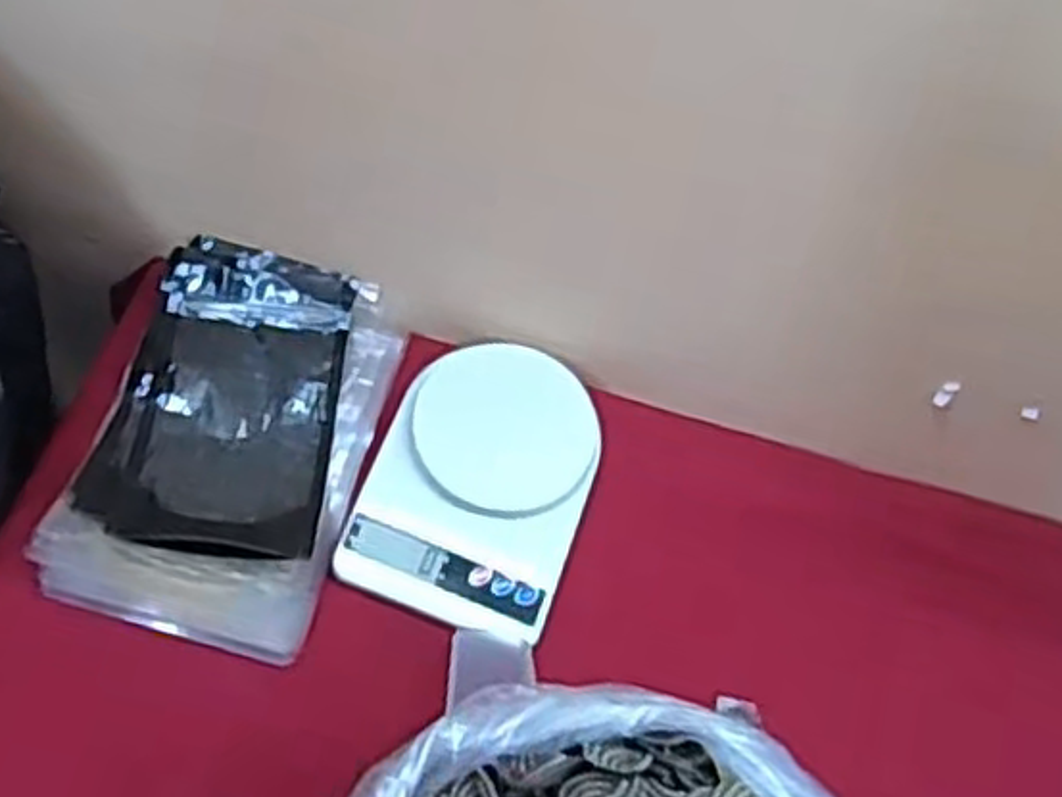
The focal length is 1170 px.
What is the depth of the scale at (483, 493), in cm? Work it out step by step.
Endpoints: (533, 347), (427, 618)
Physical span ≈ 18.0 cm
Span in pixels = √((533 − 427)² + (618 − 347)²) = 291 px
Distance from the camera = focal length × physical span ÷ span in pixels = 1170 × 18.0 ÷ 291 = 72.4 cm
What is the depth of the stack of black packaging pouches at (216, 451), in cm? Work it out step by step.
Endpoints: (281, 255), (154, 630)
Physical span ≈ 24.7 cm
Span in pixels = √((281 − 154)² + (630 − 255)²) = 396 px
Distance from the camera = focal length × physical span ÷ span in pixels = 1170 × 24.7 ÷ 396 = 73.0 cm
